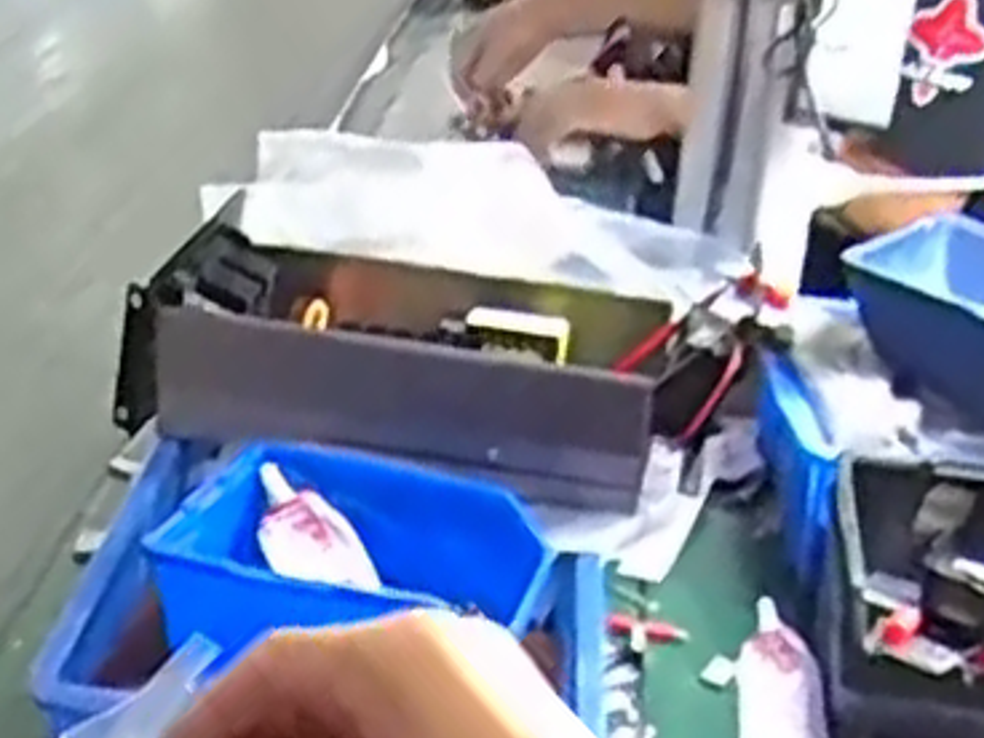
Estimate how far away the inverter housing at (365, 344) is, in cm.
73.7
